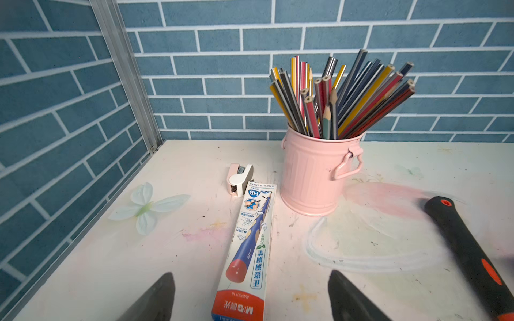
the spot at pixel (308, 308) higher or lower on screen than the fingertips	Lower.
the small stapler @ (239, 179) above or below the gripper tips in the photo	Above.
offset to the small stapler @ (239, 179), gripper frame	Left 0.018 m / down 0.051 m / forward 0.187 m.
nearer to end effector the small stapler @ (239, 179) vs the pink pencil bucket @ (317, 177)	The pink pencil bucket.
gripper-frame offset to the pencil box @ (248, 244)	Left 0.003 m / down 0.074 m / forward 0.086 m.
